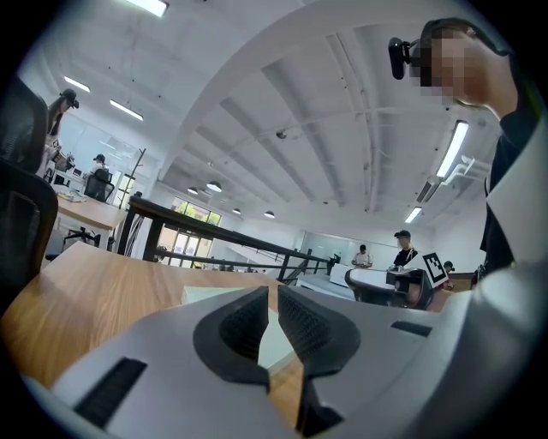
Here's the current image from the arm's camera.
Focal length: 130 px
The spot at column 304, row 208 appears at a camera distance of 6.7 meters.
As the crow flies, the spot at column 299, row 282 to the spot at column 304, row 208 is 5.6 meters.
The estimated depth of the spot at column 385, row 253 from the camera is 4.3 meters.
